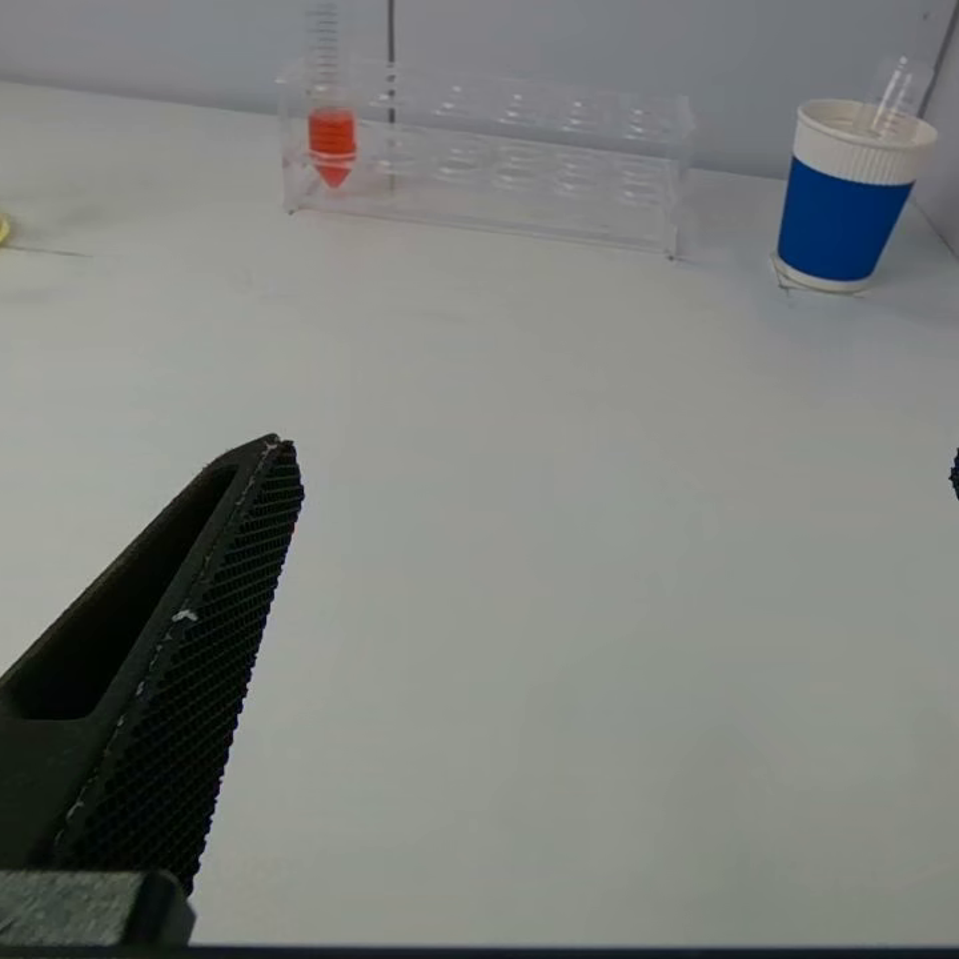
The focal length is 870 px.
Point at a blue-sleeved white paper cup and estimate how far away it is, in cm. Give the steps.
Pixel: (853, 171)
Endpoints: (821, 289), (863, 136)
Size in pixels = √((863 - 821)² + (289 - 136)²) = 159 px
Physical size ≈ 8.6 cm
Distance = focal length × physical size / size in pixels = 870 × 8.6 / 159 = 47.1 cm
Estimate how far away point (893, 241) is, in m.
0.589
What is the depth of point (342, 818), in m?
0.223
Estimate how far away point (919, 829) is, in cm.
23.9
